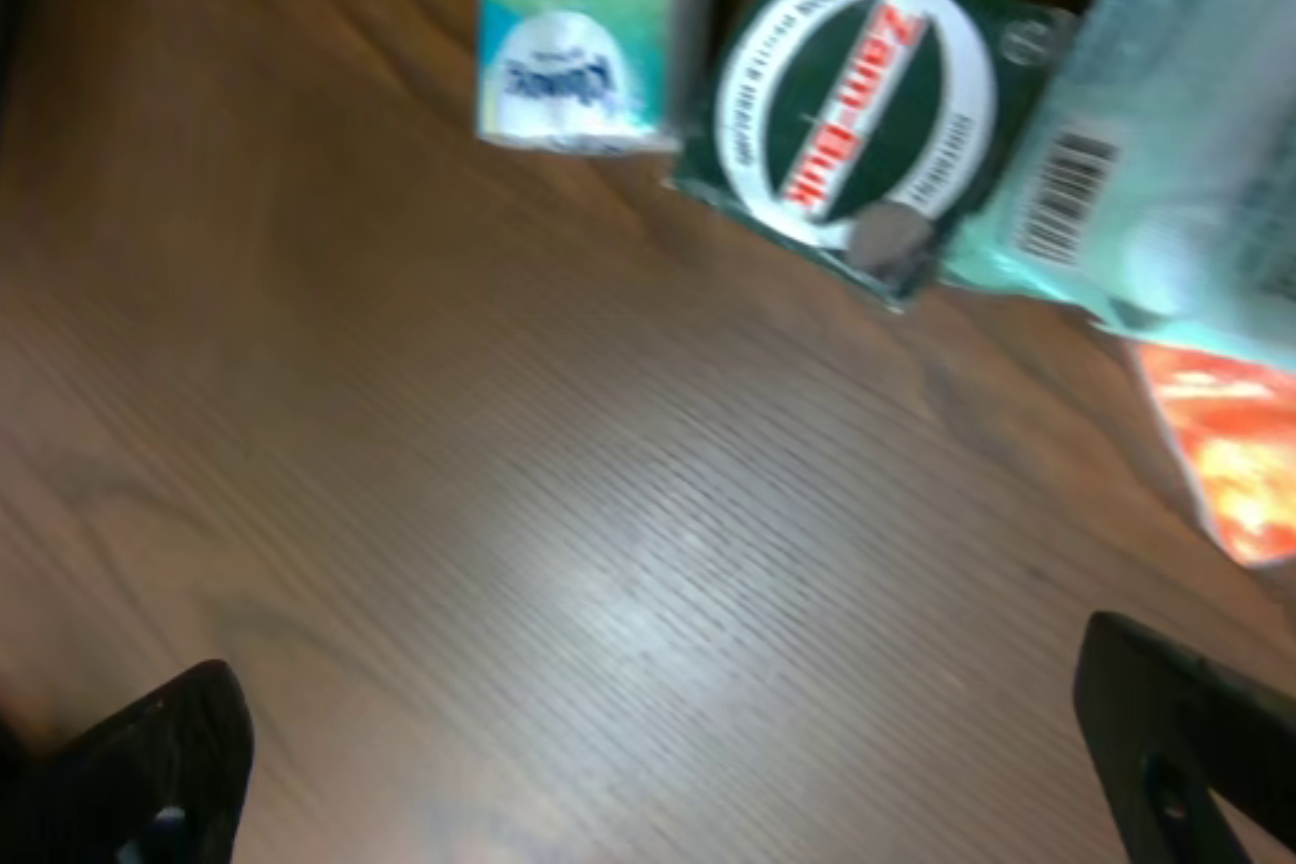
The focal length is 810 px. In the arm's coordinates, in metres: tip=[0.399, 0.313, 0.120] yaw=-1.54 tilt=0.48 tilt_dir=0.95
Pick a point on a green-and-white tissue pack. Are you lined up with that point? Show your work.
Green-and-white tissue pack: at (590, 28)
Where the gripper would land: (824, 481)
Error right in the picture ~ -0.049 m
Error up in the picture ~ 0.107 m
Picture right, in the arm's axes = (cos(yaw), sin(yaw)) = (cos(-1.54), sin(-1.54)) = (0.031, -1.000)
Picture up, in the arm's axes = (-sin(yaw), cos(yaw)) = (1.000, 0.031)
Move = error right * picture right + error up * picture up = -0.049 * (0.031, -1.000) + 0.107 * (1.000, 0.031) = (0.105, 0.052) m
New position = tip + move = (0.399, 0.313) + (0.105, 0.052) = (0.504, 0.365) m
Length of the move = sqrt(0.105**2 + 0.052**2) = 0.117 m
Lined up (within 0.02 m)? 0.117 >= 0.02, so no
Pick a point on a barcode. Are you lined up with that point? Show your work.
Barcode: at (1080, 161)
Where the gripper would land: (824, 481)
Error right in the picture ~ 0.050 m
Error up in the picture ~ 0.072 m
Picture right, in the arm's axes = (cos(yaw), sin(yaw)) = (cos(-1.54), sin(-1.54)) = (0.031, -1.000)
Picture up, in the arm's axes = (-sin(yaw), cos(yaw)) = (1.000, 0.031)
Move = error right * picture right + error up * picture up = 0.050 * (0.031, -1.000) + 0.072 * (1.000, 0.031) = (0.074, -0.048) m
New position = tip + move = (0.399, 0.313) + (0.074, -0.048) = (0.473, 0.265) m
Length of the move = sqrt(0.074**2 + (-0.048)**2) = 0.088 m
Lined up (within 0.02 m)? 0.088 >= 0.02, so no
